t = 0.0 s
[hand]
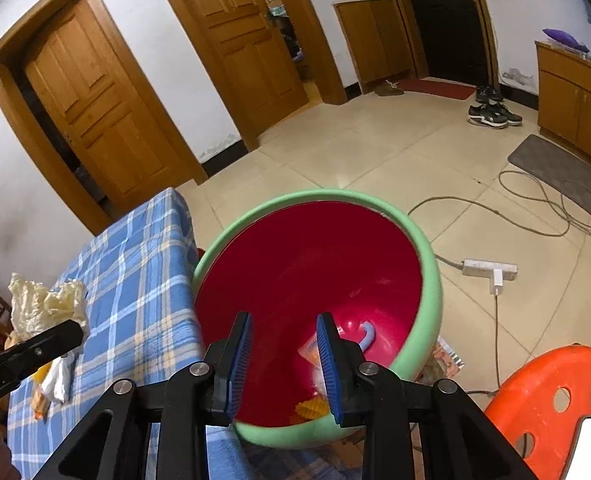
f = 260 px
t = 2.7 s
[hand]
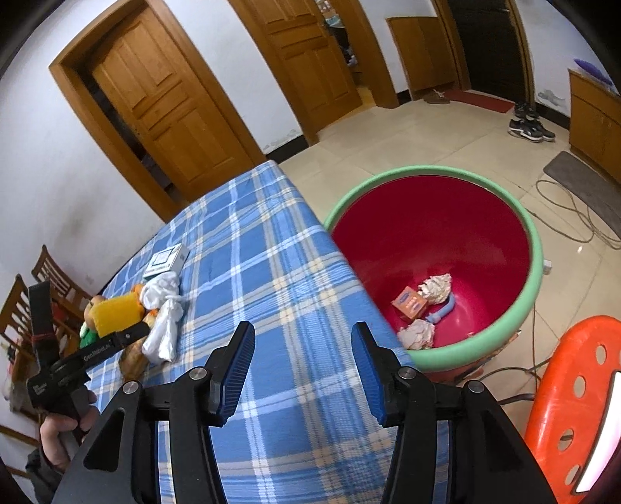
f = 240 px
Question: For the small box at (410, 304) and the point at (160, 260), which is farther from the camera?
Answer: The small box at (410, 304), by depth.

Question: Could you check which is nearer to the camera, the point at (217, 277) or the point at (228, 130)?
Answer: The nearer one is the point at (217, 277).

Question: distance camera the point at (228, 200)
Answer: 38.3 cm, roughly.

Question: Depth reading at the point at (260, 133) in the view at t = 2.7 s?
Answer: About 159.1 cm from the camera.

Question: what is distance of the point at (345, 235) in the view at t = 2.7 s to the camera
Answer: Its depth is about 30.5 cm.

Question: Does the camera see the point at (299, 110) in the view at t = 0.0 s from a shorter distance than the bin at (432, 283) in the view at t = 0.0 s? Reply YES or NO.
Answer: NO

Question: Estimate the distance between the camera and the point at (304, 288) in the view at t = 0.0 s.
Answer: Somewhere near 36.7 cm.

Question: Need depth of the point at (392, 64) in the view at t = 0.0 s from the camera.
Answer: Approximately 195.8 cm.

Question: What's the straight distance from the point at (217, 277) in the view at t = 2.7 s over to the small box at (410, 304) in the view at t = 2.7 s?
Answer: That's roughly 30.9 cm.

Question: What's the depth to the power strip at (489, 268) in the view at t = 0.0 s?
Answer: Depth: 60.4 cm.

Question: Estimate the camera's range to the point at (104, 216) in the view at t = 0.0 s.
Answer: Somewhere near 169.2 cm.

